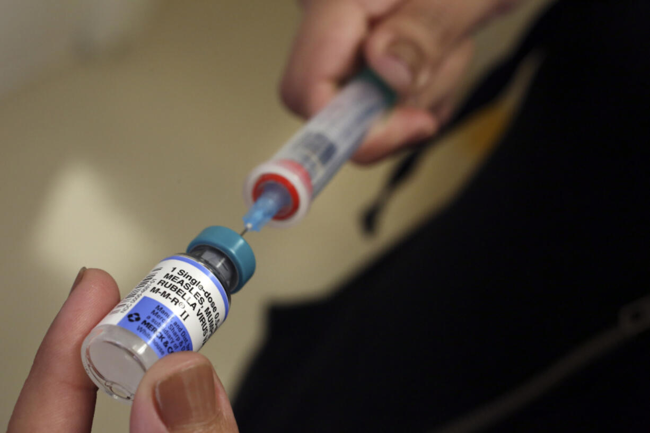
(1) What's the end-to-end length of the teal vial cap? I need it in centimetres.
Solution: 1.4 centimeters
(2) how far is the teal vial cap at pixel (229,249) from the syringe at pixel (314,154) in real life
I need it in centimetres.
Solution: 4.8 centimeters
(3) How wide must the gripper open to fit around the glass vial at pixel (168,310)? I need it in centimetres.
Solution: 1.6 centimeters
